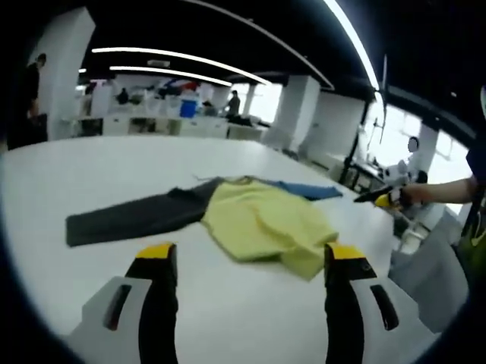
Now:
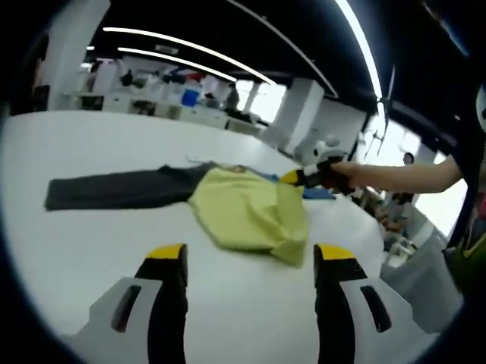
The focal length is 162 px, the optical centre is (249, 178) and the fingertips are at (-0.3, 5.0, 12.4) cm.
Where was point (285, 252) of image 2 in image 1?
[298, 261]
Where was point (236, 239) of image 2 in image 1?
[250, 252]
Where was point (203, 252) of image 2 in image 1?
[220, 268]
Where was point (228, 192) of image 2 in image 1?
[238, 206]
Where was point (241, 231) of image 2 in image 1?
[253, 244]
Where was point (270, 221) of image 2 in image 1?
[281, 230]
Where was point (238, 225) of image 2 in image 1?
[251, 238]
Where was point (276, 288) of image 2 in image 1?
[290, 296]
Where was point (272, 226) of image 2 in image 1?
[283, 235]
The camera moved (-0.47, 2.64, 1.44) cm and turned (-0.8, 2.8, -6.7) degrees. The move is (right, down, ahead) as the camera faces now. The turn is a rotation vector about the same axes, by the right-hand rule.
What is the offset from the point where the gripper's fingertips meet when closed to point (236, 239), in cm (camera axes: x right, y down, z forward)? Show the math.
Same point in image 1: (250, 252)
Lens distortion: too large to triangulate
Depth ~ 24.1 cm
Right of the camera ~ -2.0 cm
Down from the camera ~ 9.5 cm
From the fingertips = (right, down, depth) - fingertips = (-2.0, 9.5, 24.1) - (-0.3, 5.0, 12.4) = (-1.7, 4.5, 11.7) cm
If I closed now, would that point be between the fingertips? no
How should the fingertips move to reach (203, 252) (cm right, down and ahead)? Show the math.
Same point in image 1: (220, 268)
Lens distortion: too large to triangulate
Depth ~ 20.4 cm
Right of the camera ~ -6.5 cm
Down from the camera ~ 10.4 cm
From the fingertips = (right, down, depth) - fingertips = (-6.5, 10.4, 20.4) - (-0.3, 5.0, 12.4) = (-6.2, 5.4, 8.0) cm
If I closed now, would that point be between the fingertips? no
